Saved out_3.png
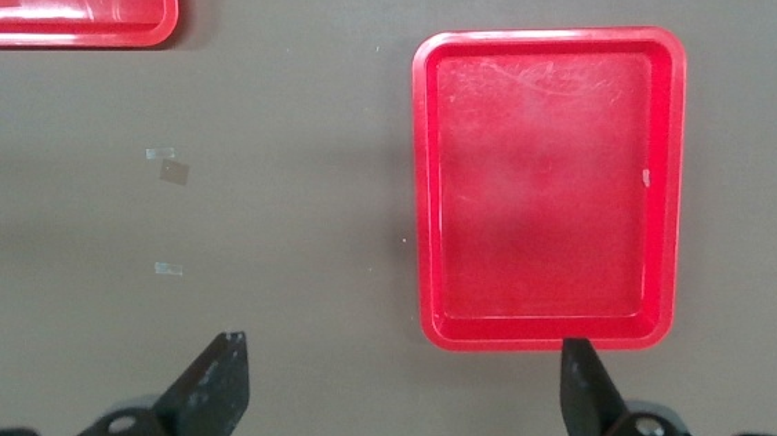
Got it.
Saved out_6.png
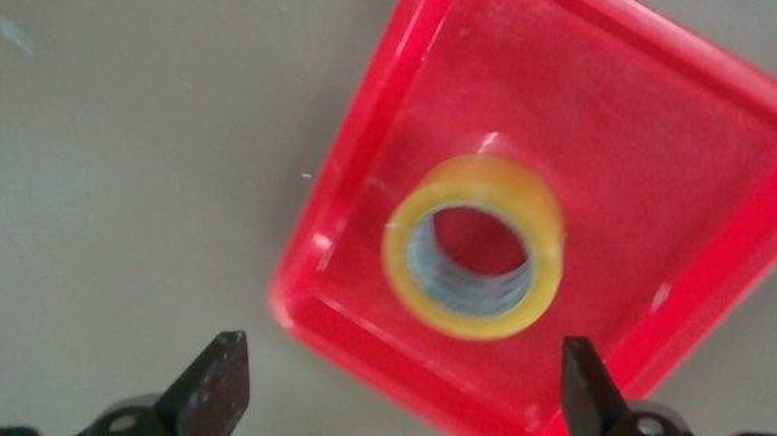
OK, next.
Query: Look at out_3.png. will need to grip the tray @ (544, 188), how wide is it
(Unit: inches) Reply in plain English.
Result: Width-wise, the tray @ (544, 188) comes in at 10.4 in.
